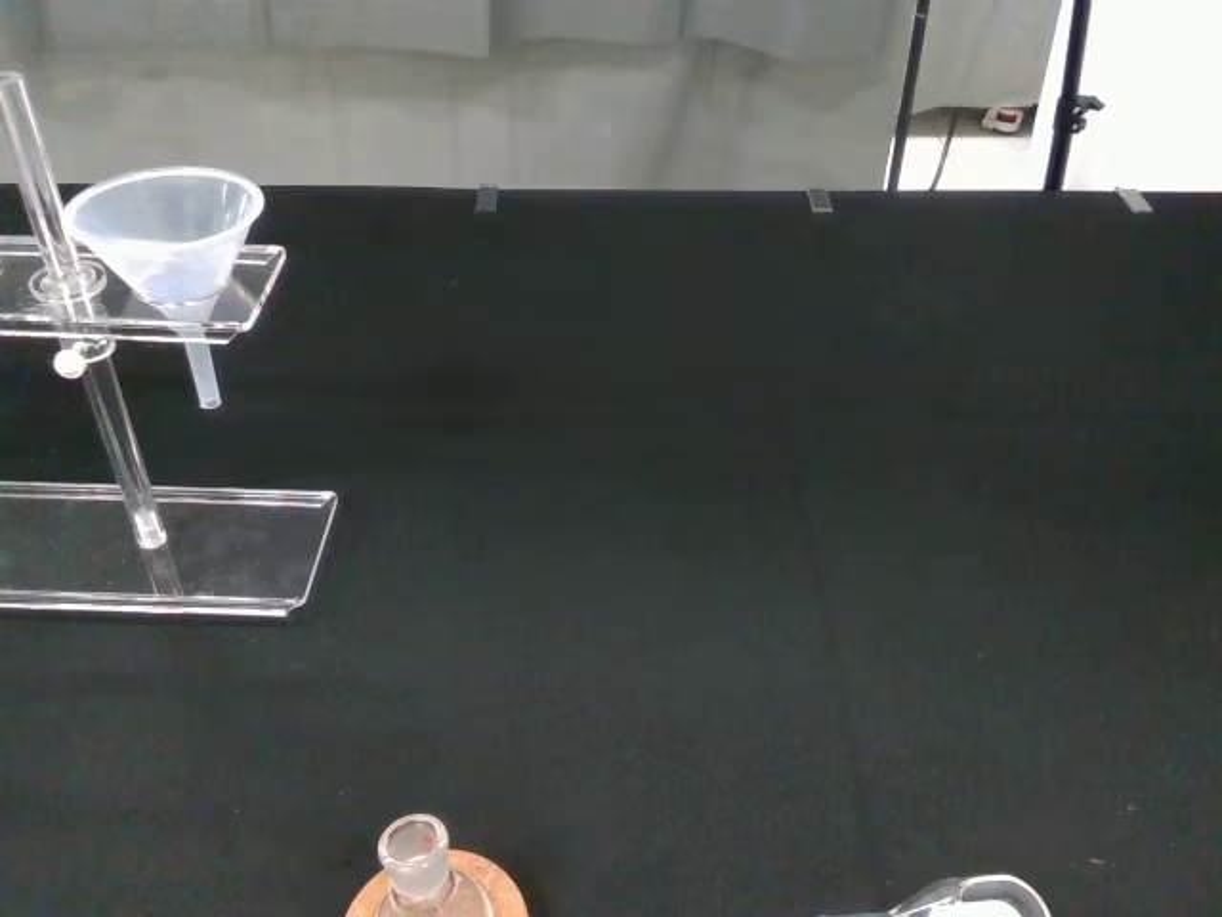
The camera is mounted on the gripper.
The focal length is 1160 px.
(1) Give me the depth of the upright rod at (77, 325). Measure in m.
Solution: 0.552 m
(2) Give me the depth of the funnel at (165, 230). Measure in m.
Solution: 0.577 m
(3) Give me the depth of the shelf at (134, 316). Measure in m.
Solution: 0.556 m
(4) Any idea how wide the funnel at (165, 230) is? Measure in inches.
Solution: 3.1 in
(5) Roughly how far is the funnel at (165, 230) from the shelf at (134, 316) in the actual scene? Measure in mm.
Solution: 50 mm
